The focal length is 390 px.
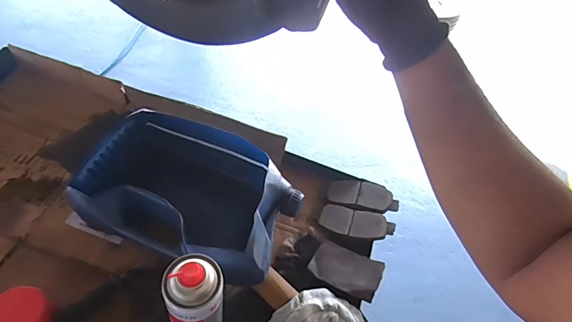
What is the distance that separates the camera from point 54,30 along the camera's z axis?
87.09 inches

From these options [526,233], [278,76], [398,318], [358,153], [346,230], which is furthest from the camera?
[278,76]

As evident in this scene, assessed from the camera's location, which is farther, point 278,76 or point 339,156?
point 278,76

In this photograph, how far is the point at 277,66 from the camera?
202.6cm

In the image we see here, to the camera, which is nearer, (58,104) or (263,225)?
(263,225)

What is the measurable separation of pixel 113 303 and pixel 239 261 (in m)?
0.21

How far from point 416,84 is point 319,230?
1.333 feet

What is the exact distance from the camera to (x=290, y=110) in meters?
1.86

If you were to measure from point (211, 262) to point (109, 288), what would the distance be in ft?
0.76

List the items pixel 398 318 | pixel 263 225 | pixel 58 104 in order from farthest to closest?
pixel 398 318 → pixel 58 104 → pixel 263 225

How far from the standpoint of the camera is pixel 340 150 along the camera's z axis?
5.992 feet

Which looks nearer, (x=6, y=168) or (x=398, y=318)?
(x=6, y=168)

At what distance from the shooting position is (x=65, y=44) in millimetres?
2161

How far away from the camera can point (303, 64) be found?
1.96m

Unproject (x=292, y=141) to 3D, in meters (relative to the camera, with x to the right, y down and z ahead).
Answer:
(0.032, -0.092, 1.856)

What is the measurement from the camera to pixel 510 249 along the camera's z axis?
1.074 feet

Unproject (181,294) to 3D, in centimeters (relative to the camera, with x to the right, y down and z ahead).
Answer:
(-11.0, 14.1, 41.0)

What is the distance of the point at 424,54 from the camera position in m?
0.31

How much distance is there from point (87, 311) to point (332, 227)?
39.9 cm

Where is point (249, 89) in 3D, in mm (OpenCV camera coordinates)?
(-197, -386, 2096)

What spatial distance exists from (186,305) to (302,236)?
0.30 m

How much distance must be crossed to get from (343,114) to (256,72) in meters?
0.57

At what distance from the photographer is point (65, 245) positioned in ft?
2.03
